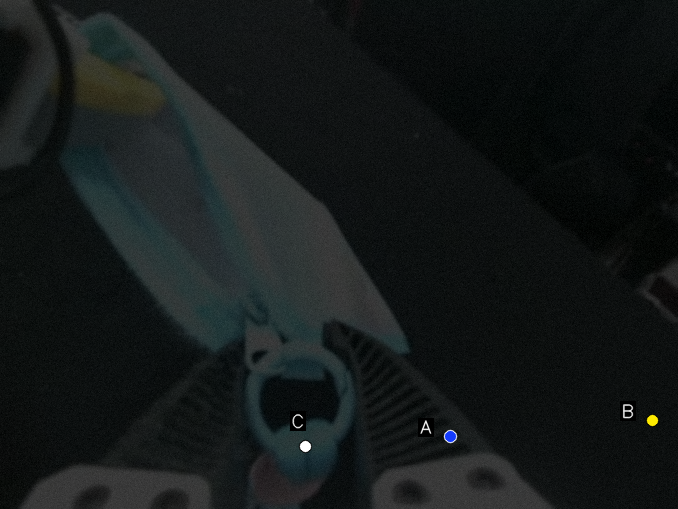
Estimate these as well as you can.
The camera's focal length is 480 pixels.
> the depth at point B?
14.3 in
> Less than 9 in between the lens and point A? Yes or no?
yes
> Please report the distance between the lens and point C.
4.1 in
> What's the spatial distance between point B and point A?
14.3 in
